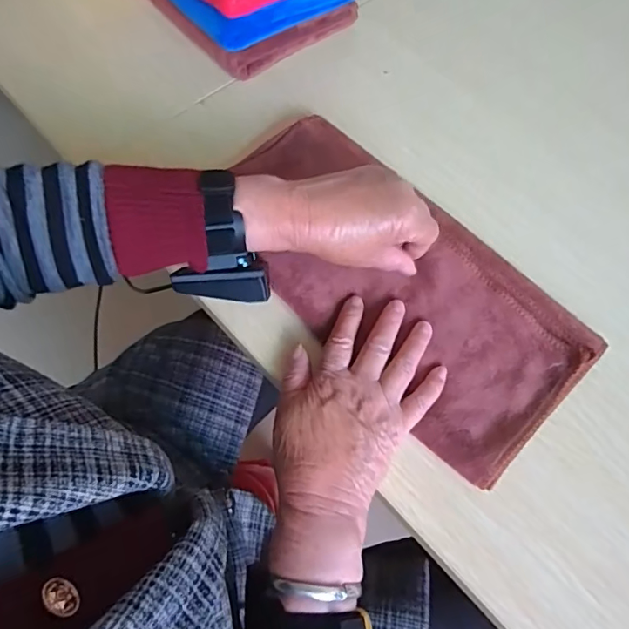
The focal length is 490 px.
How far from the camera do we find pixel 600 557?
338 millimetres

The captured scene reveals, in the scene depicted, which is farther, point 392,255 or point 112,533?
point 392,255

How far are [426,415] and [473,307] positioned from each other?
0.102m

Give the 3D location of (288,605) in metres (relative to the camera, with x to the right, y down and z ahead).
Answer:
(-0.015, 0.166, 0.278)

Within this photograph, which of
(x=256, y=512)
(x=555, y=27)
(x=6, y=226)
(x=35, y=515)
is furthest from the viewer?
(x=555, y=27)

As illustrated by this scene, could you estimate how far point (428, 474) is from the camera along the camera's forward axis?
1.162 ft

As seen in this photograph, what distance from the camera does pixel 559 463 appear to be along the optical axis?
0.366 meters

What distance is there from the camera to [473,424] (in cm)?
35.1

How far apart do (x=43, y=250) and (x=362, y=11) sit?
1.599ft

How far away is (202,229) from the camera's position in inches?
12.52

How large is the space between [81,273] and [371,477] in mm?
234

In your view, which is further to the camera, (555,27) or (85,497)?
(555,27)

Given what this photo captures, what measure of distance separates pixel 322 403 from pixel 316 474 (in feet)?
0.156

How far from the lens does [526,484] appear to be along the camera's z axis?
357 mm

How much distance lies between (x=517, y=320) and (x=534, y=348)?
2.5 cm

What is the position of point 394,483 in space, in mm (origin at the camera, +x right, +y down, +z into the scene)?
(57, 121, 349)

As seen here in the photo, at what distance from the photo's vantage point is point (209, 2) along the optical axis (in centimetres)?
46.3

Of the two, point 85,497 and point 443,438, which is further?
point 443,438

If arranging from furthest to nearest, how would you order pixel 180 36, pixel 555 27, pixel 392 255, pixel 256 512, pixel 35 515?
pixel 555 27 > pixel 180 36 > pixel 256 512 > pixel 392 255 > pixel 35 515

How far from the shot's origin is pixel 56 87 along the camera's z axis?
1.918ft

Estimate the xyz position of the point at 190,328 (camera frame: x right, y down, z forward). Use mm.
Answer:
(-145, 17, 569)

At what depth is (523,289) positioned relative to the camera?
1.341 feet

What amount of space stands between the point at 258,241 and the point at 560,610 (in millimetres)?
318
